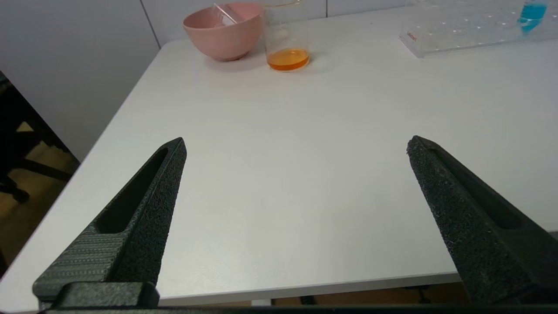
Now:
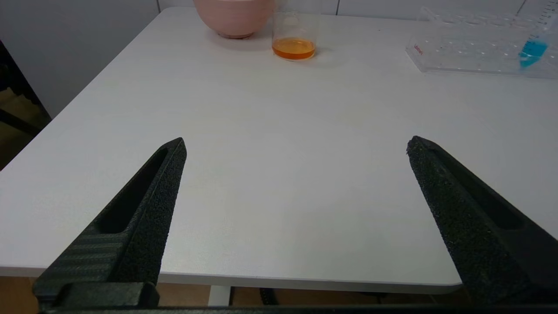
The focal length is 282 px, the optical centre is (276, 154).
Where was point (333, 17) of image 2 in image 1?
[323, 20]
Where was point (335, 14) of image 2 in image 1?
[325, 16]
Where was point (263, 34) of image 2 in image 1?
[258, 51]
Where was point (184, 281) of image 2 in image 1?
[217, 300]
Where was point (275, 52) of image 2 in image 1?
[271, 66]
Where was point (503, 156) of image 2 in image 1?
[515, 129]
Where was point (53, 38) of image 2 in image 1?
[70, 90]
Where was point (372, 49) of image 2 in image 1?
[366, 44]
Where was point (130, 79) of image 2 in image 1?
[142, 117]
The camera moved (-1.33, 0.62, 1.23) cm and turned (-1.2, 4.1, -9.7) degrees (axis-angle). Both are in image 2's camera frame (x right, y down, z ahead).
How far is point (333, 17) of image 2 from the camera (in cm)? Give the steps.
Same point in image 1: (323, 20)
Lens distortion: small
Corrected for the turn = (323, 20) rotated by (1.2, -4.1, 9.7) degrees = (325, 23)
Parallax in x = 325 - 333 = -8 px, too small to triangulate
Estimated depth ≈ 60.5 cm
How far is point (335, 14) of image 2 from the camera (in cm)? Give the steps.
Same point in image 1: (325, 16)
Lens distortion: small
Corrected for the turn = (325, 16) rotated by (1.2, -4.1, 9.7) degrees = (328, 19)
Parallax in x = 328 - 335 = -7 px, too small to triangulate
Estimated depth ≈ 62.8 cm
